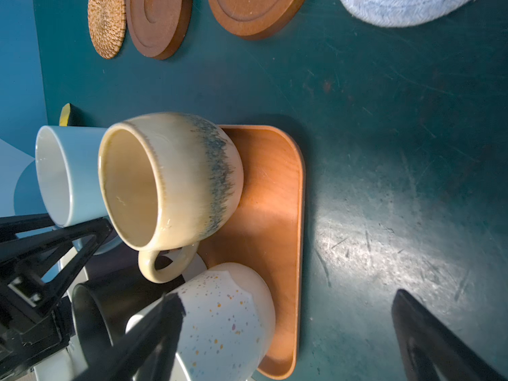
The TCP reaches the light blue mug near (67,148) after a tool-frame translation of 16.5 cm to the left, 2.5 cm up and 10.6 cm forward.
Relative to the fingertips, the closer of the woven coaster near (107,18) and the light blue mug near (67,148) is the light blue mug.
